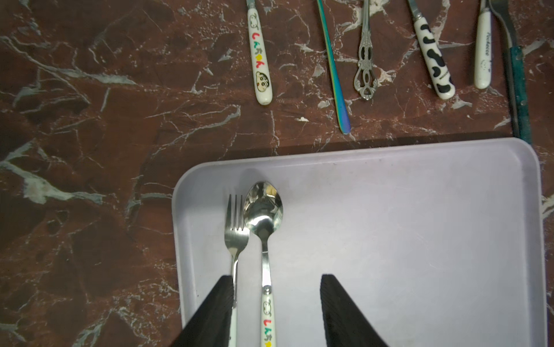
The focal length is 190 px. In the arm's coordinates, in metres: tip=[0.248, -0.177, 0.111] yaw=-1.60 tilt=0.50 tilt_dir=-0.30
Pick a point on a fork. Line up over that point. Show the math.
Fork: at (237, 234)
Where the gripper would land: (263, 230)
Gap right in the picture ≈ -0.025 m
Gap up in the picture ≈ -0.004 m
Picture right, in the arm's axes = (cos(yaw), sin(yaw)) = (cos(-1.60), sin(-1.60)) = (-0.029, -1.000)
Picture up, in the arm's axes = (-sin(yaw), cos(yaw)) = (1.000, -0.029)
Move = gap right × picture right + gap up × picture up = -0.025 × (-0.029, -1.000) + (-0.004) × (1.000, -0.029) = (-0.003, 0.025) m
Goal = tip + move = (0.248, -0.177) + (-0.003, 0.025) = (0.245, -0.152) m
Distance to move = √((-0.003)² + 0.025²) = 0.025 m
Lined up already (within 0.02 m)? 0.025 ≥ 0.02, so no
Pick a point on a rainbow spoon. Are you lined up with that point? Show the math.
Rainbow spoon: at (337, 92)
Where the gripper would land: (263, 230)
Gap right in the picture ≈ 0.076 m
Gap up in the picture ≈ 0.127 m
Picture right, in the arm's axes = (cos(yaw), sin(yaw)) = (cos(-1.60), sin(-1.60)) = (-0.029, -1.000)
Picture up, in the arm's axes = (-sin(yaw), cos(yaw)) = (1.000, -0.029)
Move = gap right × picture right + gap up × picture up = 0.076 × (-0.029, -1.000) + 0.127 × (1.000, -0.029) = (0.125, -0.080) m
Goal = tip + move = (0.248, -0.177) + (0.125, -0.080) = (0.373, -0.257) m
Distance to move = √(0.125² + (-0.080)²) = 0.148 m
Lined up (within 0.02 m)? 0.148 ≥ 0.02, so no
